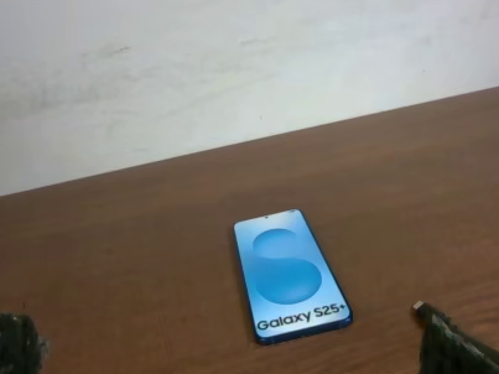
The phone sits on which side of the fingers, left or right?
right

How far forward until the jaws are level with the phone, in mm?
about 176 millimeters

